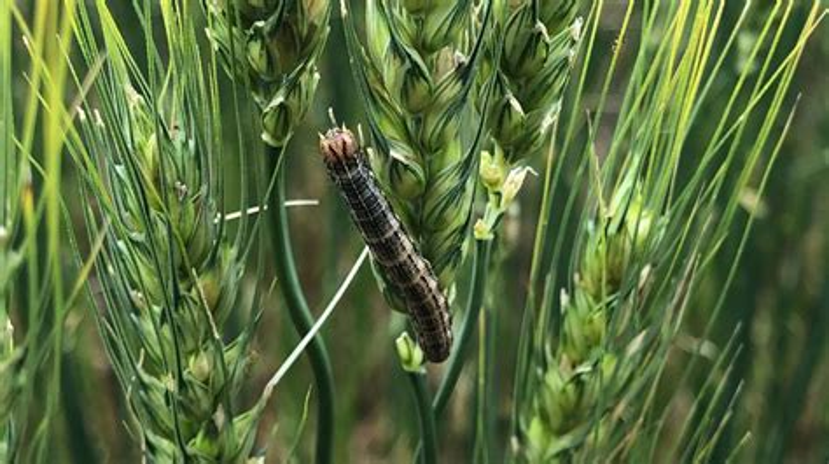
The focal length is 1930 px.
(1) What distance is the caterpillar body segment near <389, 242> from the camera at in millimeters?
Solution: 249
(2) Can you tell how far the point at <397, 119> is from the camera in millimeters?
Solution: 251
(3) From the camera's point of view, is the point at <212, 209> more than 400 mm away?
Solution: No
